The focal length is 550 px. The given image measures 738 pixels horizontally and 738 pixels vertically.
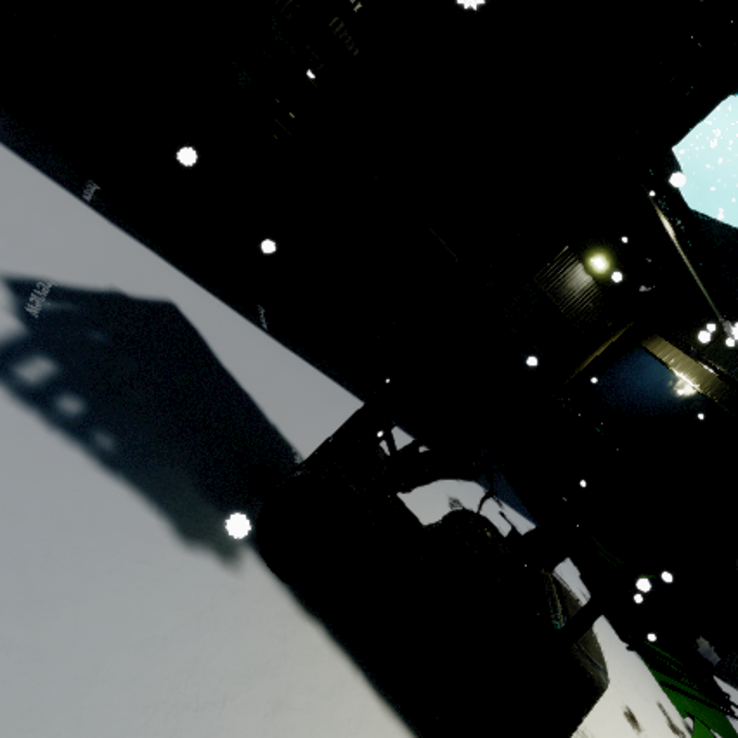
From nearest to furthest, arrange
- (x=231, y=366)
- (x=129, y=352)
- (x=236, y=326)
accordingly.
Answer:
(x=129, y=352)
(x=231, y=366)
(x=236, y=326)

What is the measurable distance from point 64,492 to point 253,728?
1518 mm

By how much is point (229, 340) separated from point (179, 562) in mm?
3160

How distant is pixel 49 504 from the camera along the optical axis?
2953 millimetres

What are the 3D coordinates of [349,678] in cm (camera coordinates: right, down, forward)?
(-11, 193, 383)

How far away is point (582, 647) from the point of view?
12.5 feet

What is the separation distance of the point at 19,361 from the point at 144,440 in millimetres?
898

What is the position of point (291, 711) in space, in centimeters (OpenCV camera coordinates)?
(-40, 181, 328)

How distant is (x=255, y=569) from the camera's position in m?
3.86

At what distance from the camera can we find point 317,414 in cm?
661

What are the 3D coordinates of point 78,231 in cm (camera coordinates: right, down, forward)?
(-272, -133, 523)

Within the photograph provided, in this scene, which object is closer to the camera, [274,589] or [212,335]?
[274,589]

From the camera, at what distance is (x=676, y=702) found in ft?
32.1

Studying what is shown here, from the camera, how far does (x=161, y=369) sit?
465 cm

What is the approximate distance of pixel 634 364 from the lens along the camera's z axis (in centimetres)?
1805

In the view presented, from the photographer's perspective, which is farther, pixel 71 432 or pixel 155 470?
pixel 155 470

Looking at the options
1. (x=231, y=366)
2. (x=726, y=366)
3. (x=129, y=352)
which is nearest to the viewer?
(x=129, y=352)

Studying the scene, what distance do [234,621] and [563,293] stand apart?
1512 centimetres

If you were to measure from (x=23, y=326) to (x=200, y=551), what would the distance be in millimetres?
1854

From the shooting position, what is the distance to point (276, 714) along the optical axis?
10.4ft

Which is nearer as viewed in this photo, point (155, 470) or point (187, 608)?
point (187, 608)

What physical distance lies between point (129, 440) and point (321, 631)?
1777mm

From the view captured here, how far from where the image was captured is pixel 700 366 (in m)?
16.5
